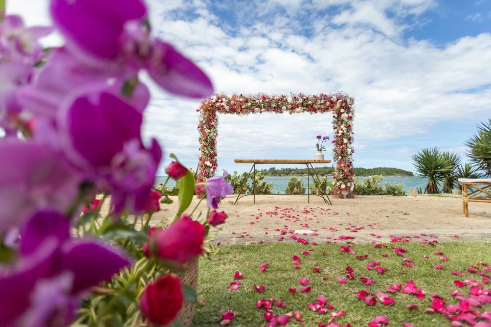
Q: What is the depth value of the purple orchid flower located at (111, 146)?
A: 22.7 cm
